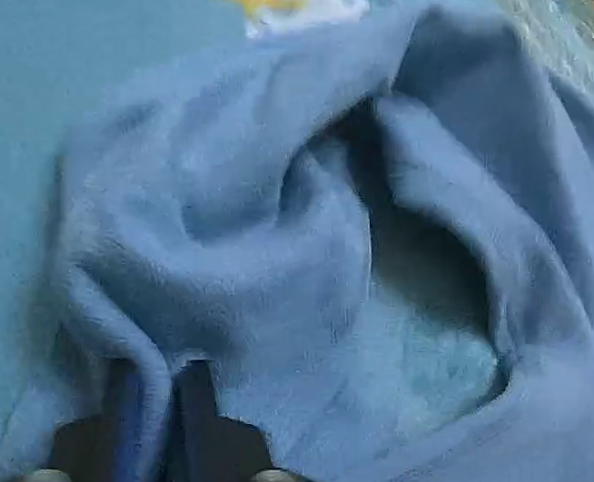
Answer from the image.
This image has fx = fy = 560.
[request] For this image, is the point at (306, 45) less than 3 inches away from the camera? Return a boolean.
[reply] false
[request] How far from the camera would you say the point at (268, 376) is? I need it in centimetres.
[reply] 12.6 centimetres
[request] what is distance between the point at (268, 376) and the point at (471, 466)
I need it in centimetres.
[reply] 6.7 centimetres
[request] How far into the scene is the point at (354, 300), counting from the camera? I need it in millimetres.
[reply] 138 millimetres
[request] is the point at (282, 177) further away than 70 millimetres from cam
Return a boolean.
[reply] true
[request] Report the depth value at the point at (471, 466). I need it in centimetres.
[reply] 14.2 centimetres
